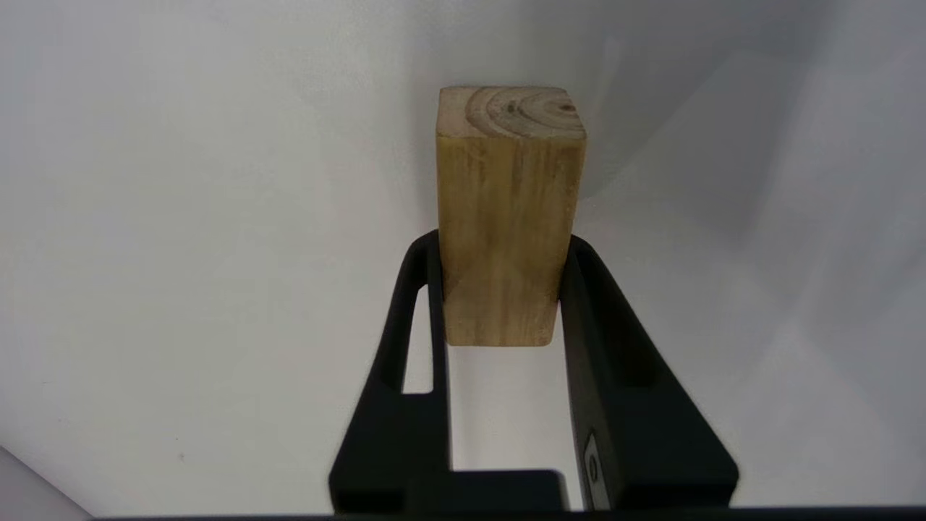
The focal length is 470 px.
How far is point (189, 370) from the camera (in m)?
0.211
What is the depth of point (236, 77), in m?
0.117
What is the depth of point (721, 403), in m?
0.165
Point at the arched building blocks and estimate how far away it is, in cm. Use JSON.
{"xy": [510, 210], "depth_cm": 9.4}
